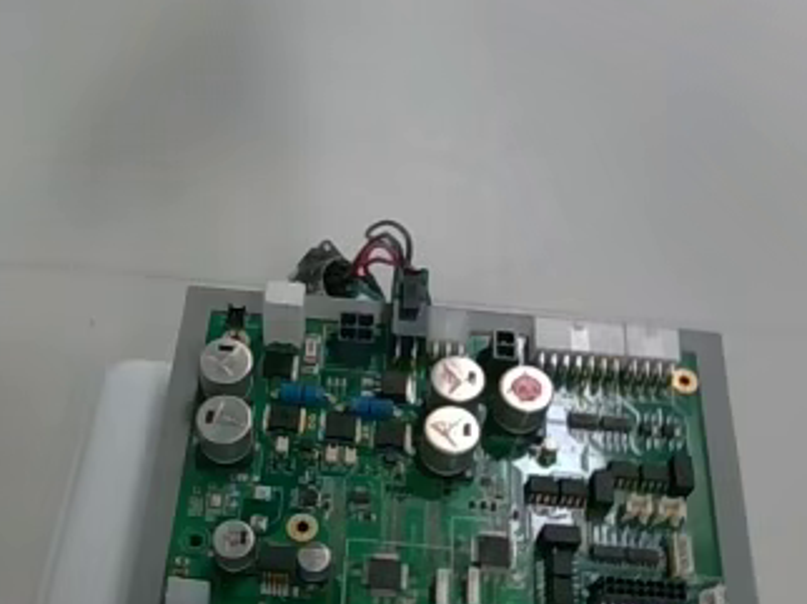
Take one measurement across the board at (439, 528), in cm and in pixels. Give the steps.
True size ~ 17.0 cm
Edges: (177, 505), (721, 554)
Apparent size = sqrt((721 - 177)**2 + (554 - 505)**2) = 546 px
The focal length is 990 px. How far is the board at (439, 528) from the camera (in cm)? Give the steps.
Depth = focal length * true size / apparent size = 990 * 17.0 / 546 = 30.8 cm
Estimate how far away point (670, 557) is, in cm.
30.3
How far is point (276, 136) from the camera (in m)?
0.609
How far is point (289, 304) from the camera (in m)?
0.325
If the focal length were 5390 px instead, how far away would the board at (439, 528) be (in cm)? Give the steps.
Depth = focal length * true size / apparent size = 5390 * 17.0 / 546 = 167.8 cm
